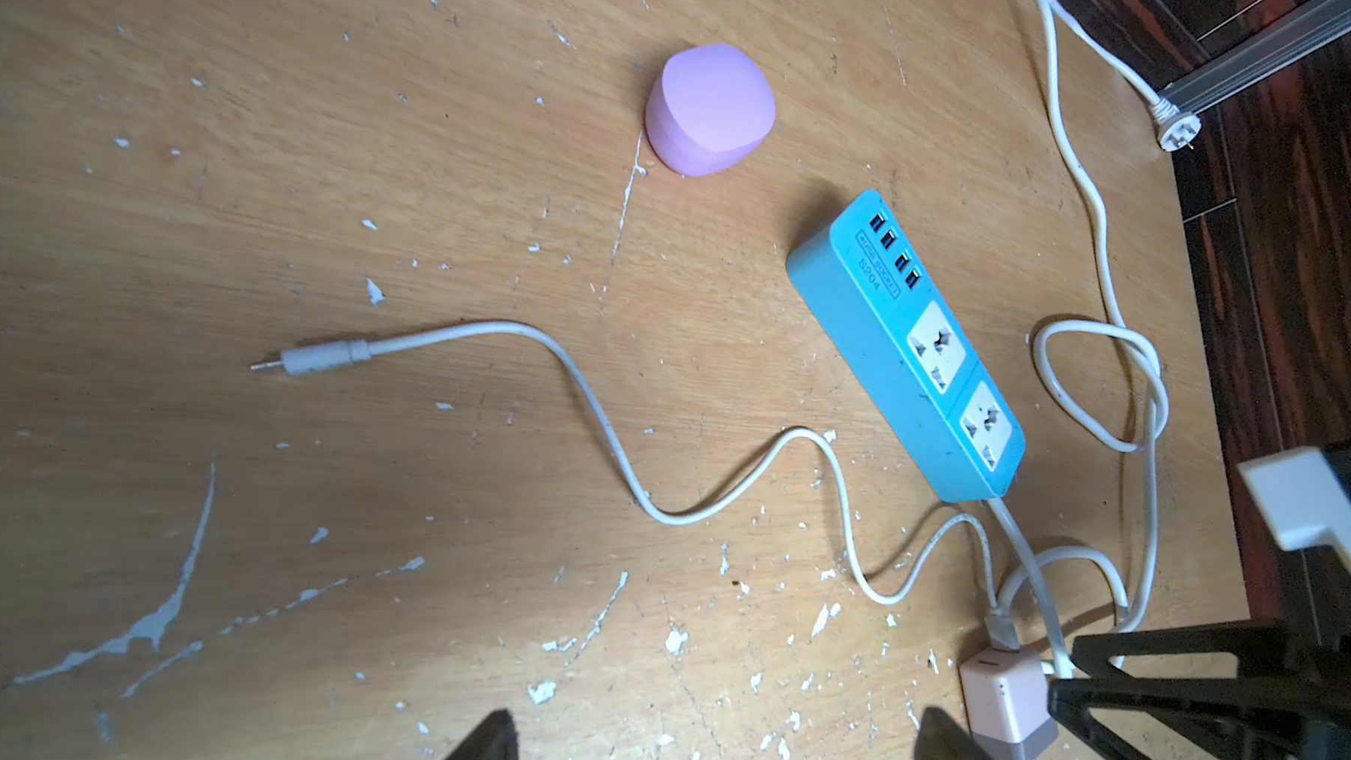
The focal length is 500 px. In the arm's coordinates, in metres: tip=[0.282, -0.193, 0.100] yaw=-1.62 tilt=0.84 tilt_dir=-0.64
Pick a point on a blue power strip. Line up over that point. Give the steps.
Blue power strip: pixel (908, 343)
Spot straight below the gripper: (565, 655)
Offset right in the image: about 0.147 m
Offset up in the image: about 0.123 m
Image right, in the arm's axes = (cos(yaw), sin(yaw)) = (cos(-1.62), sin(-1.62)) = (-0.049, -0.999)
Image up, in the arm's axes = (-sin(yaw), cos(yaw)) = (0.999, -0.049)
Move = offset right * image right + offset up * image up = 0.147 * (-0.049, -0.999) + 0.123 * (0.999, -0.049) = (0.116, -0.153) m
New position = tip + move = (0.282, -0.193) + (0.116, -0.153) = (0.398, -0.346) m
Distance to move = sqrt(0.116^2 + (-0.153)^2) = 0.192 m
Lined up to begin with (within 0.02 m)? 0.192 >= 0.02, so no
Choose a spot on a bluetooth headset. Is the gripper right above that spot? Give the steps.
Bluetooth headset: pixel (705, 113)
Spot straight below the gripper: (565, 655)
Offset right in the image: about 0.038 m
Offset up in the image: about 0.195 m
Image right, in the arm's axes = (cos(yaw), sin(yaw)) = (cos(-1.62), sin(-1.62)) = (-0.049, -0.999)
Image up, in the arm's axes = (-sin(yaw), cos(yaw)) = (0.999, -0.049)
Move = offset right * image right + offset up * image up = 0.038 * (-0.049, -0.999) + 0.195 * (0.999, -0.049) = (0.193, -0.048) m
New position = tip + move = (0.282, -0.193) + (0.193, -0.048) = (0.475, -0.241) m
Distance to move = sqrt(0.193^2 + (-0.048)^2) = 0.199 m
Lined up (within 0.02 m)? 0.199 >= 0.02, so no
